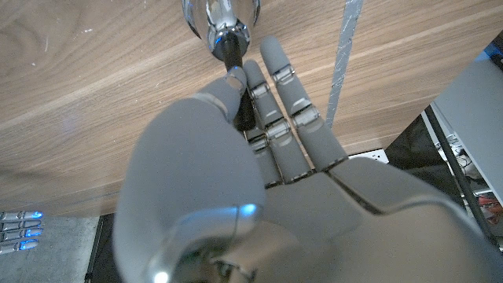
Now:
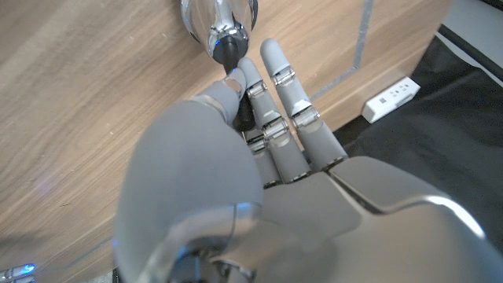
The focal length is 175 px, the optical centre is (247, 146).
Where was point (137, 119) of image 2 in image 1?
[135, 137]
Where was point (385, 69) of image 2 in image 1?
[358, 141]
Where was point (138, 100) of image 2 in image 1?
[137, 128]
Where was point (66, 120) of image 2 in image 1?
[83, 130]
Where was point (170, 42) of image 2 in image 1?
[164, 105]
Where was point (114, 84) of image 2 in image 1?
[120, 118]
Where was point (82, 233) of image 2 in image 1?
[80, 189]
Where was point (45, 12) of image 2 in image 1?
[83, 85]
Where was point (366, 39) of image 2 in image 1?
[334, 122]
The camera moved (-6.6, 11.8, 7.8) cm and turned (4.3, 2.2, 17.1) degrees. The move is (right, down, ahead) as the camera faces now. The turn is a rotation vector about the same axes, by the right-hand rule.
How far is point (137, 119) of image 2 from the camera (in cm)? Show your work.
In image 1: (135, 137)
Lens distortion: small
Corrected for the turn = (135, 137) rotated by (-4.3, -2.2, -17.1) degrees = (129, 185)
Parallax in y = 185 - 119 = 66 px
Pixels from centre = 185 - 146 = 39 px
Depth = (focal length * move down - pixels from centre * move ahead) / parallax = (175 * 11.8 - 39 * 7.8) / 66 = (2065 - 304.2) / 66 = 1760.8 / 66 = 26.7 cm
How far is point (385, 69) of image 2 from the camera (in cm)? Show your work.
In image 1: (358, 141)
Lens distortion: small, but non-square pixels can throw off triangulation
Depth ≈ 46.4 cm
